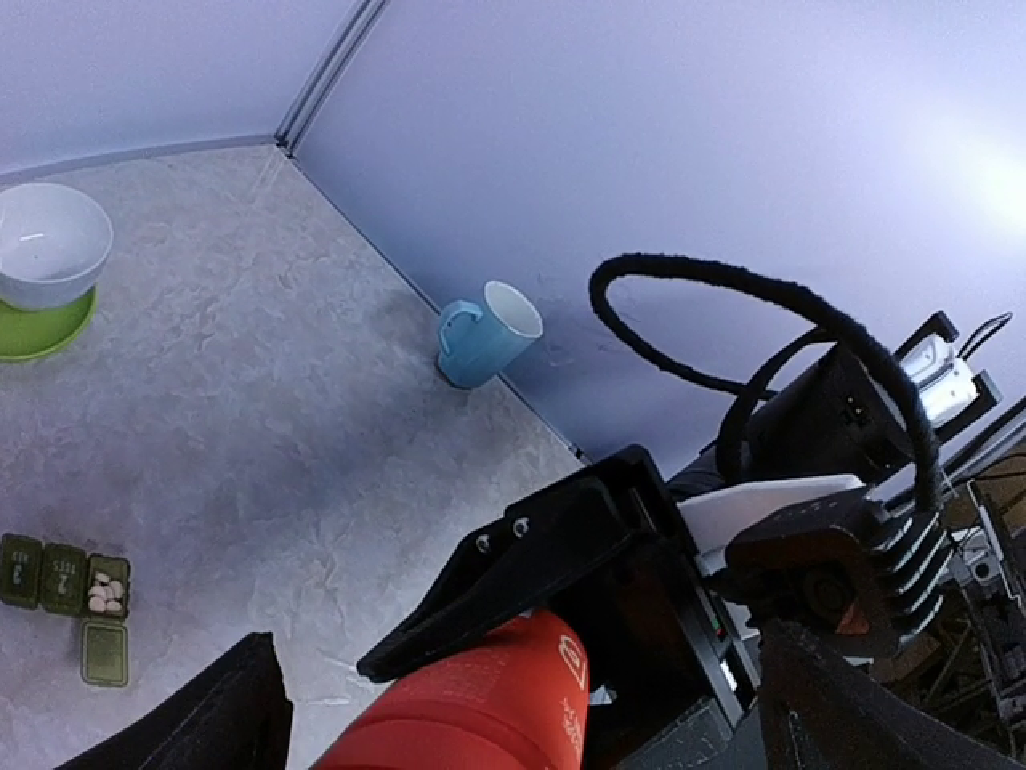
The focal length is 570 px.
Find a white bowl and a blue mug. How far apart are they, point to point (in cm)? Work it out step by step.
White bowl: pixel (48, 241), depth ≈ 34.4 cm
Blue mug: pixel (486, 334), depth ≈ 59.0 cm
Offset in the image plane ≈ 35.8 cm
Depth offset = 59.0 − 34.4 = 24.6 cm
Distance = √(offset in the image plane² + depth offset²) = √(35.8² + 24.6²) = 43.4 cm
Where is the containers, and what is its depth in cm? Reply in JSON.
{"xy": [64, 578], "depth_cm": 24.5}
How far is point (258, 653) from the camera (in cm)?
8.7
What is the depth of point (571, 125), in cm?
64.7
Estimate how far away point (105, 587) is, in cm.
26.5
